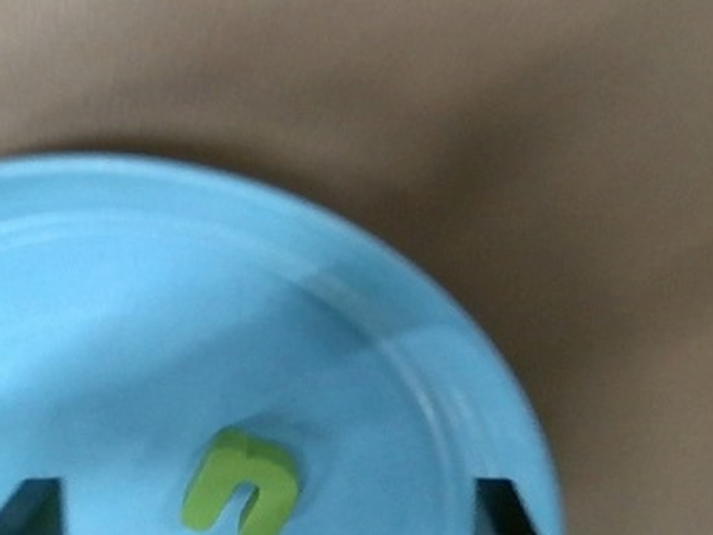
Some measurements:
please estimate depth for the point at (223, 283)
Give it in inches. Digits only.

6.9

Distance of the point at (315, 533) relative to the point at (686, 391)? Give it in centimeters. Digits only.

9.6

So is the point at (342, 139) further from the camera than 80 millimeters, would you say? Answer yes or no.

yes

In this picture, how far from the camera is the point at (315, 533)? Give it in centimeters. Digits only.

19.9

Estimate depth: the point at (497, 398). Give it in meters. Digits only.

0.175

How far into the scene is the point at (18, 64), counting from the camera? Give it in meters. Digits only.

0.164

